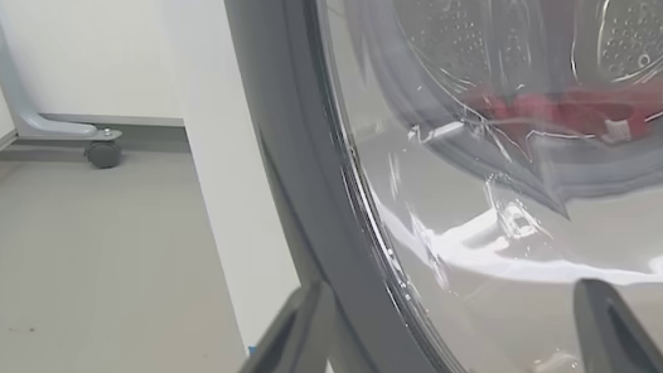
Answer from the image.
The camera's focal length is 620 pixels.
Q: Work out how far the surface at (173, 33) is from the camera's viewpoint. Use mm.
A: 421 mm.
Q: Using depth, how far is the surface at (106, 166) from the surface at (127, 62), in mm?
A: 228 mm.
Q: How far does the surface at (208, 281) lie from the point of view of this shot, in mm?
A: 872 mm.
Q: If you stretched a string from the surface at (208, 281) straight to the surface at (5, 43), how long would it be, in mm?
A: 575 mm.
